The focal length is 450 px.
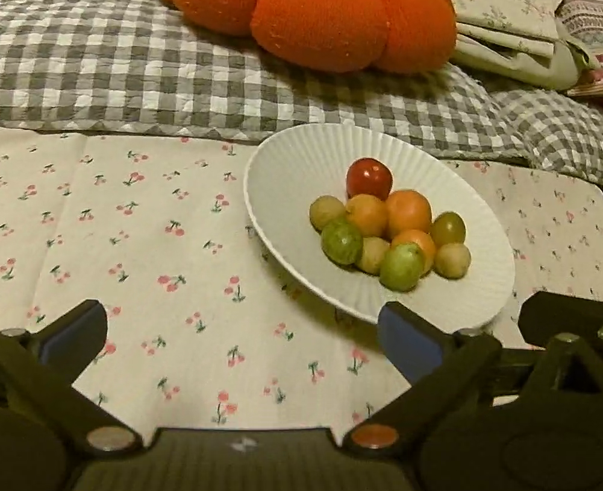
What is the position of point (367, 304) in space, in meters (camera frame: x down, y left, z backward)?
(0.036, -0.041, -0.271)

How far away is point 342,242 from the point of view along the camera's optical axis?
29.4 cm

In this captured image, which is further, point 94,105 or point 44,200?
point 94,105

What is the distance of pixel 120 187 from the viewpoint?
33.5 cm

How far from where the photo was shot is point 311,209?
322mm

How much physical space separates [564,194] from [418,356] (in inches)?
18.18

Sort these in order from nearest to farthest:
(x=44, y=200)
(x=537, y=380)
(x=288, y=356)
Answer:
(x=537, y=380) → (x=288, y=356) → (x=44, y=200)

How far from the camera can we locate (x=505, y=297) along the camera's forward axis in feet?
0.96

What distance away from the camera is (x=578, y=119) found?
0.56 m

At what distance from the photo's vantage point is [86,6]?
41.0 cm

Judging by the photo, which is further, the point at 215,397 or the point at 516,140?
the point at 516,140

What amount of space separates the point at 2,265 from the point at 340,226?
231 mm

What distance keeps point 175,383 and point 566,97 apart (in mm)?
709

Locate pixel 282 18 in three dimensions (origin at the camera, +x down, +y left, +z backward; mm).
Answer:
(-200, 13, -362)

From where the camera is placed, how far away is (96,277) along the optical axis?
0.27m

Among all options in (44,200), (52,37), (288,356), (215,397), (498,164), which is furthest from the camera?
(498,164)

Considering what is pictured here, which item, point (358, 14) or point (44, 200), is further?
point (358, 14)

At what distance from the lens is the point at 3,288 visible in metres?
0.24

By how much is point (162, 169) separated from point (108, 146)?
0.186 feet

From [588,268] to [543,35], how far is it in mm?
371

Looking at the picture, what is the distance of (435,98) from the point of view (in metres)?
0.48

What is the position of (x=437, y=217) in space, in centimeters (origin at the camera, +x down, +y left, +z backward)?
(-2.2, -11.7, -37.3)

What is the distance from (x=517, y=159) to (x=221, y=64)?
348 millimetres
